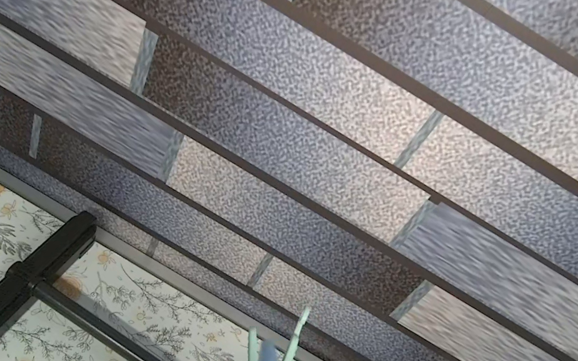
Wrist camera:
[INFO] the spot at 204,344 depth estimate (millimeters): 548
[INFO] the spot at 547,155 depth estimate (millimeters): 438
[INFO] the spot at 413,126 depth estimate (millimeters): 450
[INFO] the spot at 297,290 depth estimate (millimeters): 596
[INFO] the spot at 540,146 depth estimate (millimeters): 434
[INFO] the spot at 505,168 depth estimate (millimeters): 453
